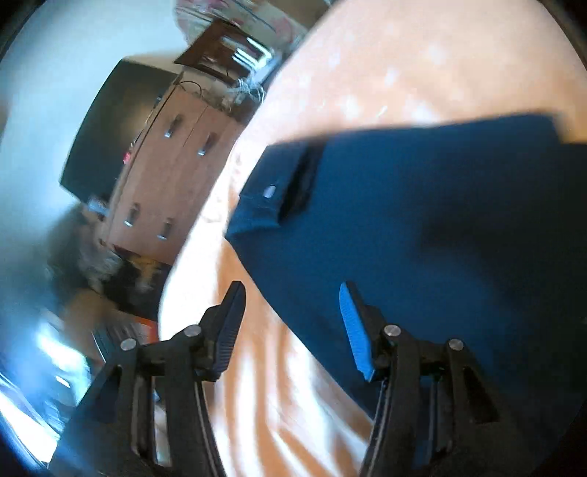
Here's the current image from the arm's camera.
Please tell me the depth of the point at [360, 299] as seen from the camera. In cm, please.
about 10.0 centimetres
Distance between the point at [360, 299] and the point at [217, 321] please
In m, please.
about 0.065 metres
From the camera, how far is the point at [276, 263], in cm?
about 21.1 centimetres
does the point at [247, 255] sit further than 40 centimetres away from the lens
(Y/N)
N
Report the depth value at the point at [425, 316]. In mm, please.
about 109 millimetres
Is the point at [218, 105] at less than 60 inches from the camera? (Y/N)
Y
